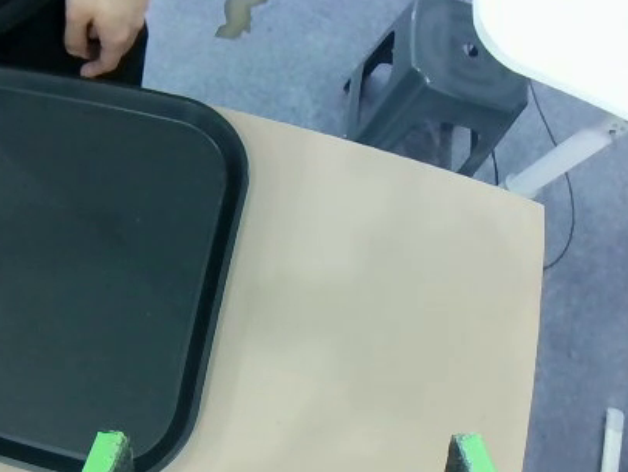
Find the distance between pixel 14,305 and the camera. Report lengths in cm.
32.9 cm
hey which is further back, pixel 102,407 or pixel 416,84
pixel 416,84
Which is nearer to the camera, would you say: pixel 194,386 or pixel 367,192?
pixel 194,386
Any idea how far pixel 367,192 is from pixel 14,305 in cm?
25.9 cm
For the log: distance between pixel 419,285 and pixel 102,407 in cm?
23.4 cm
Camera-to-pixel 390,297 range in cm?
39.2 cm
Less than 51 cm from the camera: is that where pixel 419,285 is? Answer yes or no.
yes
